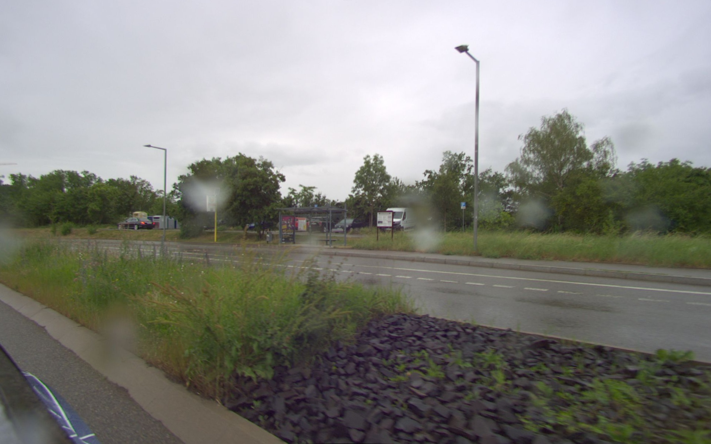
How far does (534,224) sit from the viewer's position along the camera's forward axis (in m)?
36.0

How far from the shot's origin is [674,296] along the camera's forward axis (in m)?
7.26

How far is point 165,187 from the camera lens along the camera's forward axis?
33638 millimetres

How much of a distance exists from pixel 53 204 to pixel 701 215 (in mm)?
77946

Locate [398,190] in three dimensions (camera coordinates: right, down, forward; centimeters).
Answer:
(548, -335, 4187)

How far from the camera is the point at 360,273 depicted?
11.9 metres

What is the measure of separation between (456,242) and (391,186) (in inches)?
721

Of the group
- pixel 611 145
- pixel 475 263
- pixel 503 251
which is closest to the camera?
pixel 475 263

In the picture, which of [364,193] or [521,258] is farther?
[364,193]

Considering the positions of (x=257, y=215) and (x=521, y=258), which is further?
(x=257, y=215)

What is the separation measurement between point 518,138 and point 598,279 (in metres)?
26.5

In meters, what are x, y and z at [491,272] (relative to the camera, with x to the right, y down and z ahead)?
(4.43, 1.58, 11.53)

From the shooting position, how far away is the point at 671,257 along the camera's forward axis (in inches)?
431

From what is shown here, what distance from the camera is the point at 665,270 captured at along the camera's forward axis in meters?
10.6

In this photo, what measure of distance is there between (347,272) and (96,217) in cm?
5377

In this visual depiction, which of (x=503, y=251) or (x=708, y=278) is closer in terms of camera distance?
(x=708, y=278)

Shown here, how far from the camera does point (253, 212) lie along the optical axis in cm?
2698

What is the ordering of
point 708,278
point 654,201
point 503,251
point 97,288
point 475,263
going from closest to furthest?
point 97,288 → point 708,278 → point 475,263 → point 503,251 → point 654,201

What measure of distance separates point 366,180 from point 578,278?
25.3 meters

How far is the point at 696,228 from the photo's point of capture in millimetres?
24112

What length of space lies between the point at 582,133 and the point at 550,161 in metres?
4.39

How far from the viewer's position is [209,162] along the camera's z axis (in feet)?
183

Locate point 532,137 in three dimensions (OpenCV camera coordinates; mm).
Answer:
(16473, -7303, 33299)
